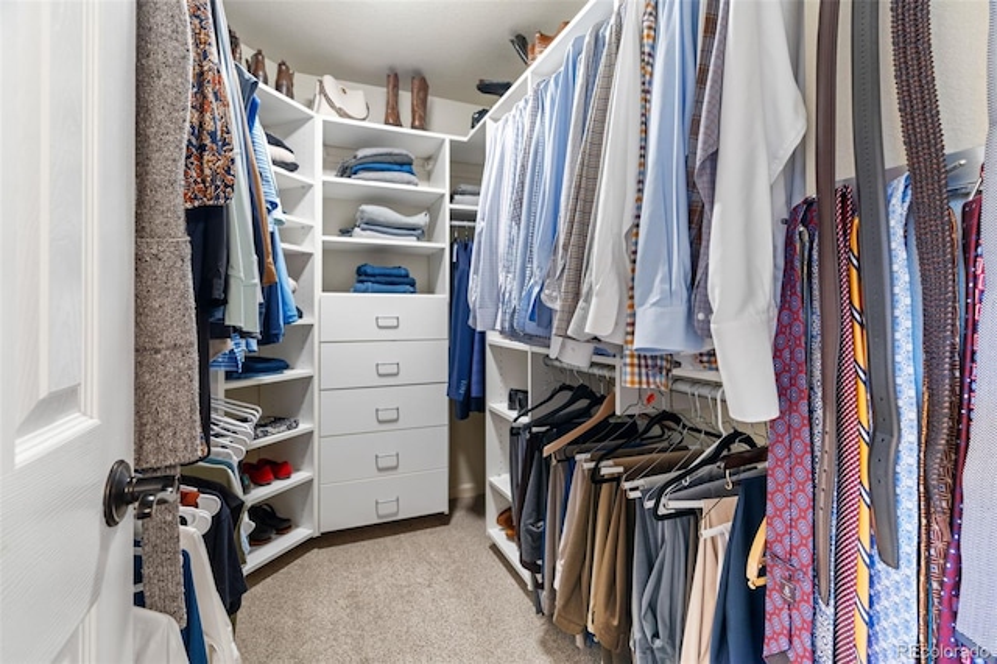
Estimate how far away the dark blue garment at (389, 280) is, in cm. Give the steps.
Opposite edges: (357, 280), (415, 281)
Real span across the view ≈ 29.4 cm
Span in the image = √((415 - 357)² + (281 - 280)²) = 58 px
Focal length ≈ 460 px
Distance = focal length × real span / span in the image = 460 × 29.4 / 58 = 233.2 cm
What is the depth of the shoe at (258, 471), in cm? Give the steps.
Opposite edges: (243, 471), (273, 471)
Real span across the view ≈ 13.1 cm
Span in the image = 273 - 243 = 30 px
Distance = focal length × real span / span in the image = 460 × 13.1 / 30 = 200.9 cm
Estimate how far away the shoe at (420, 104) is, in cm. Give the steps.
Opposite edges: (419, 72), (419, 130)
Real span across the view ≈ 30.7 cm
Span in the image = 130 - 72 = 58 px
Distance = focal length × real span / span in the image = 460 × 30.7 / 58 = 243.5 cm
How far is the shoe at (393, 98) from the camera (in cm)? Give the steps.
Opposite edges: (393, 69), (393, 126)
Real span across the view ≈ 29.4 cm
Span in the image = 126 - 69 = 57 px
Distance = focal length × real span / span in the image = 460 × 29.4 / 57 = 237.3 cm
